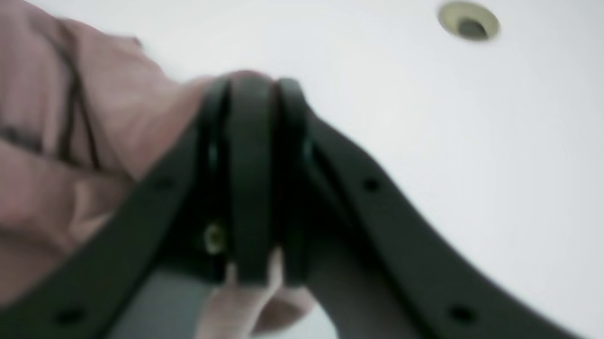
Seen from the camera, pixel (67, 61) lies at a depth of 0.40 meters.
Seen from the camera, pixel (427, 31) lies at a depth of 0.51 meters.
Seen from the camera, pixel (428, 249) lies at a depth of 0.07 meters.
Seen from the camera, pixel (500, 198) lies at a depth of 0.42 meters.
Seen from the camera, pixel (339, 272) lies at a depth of 0.08 meters.
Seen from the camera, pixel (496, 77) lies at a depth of 0.49 meters.
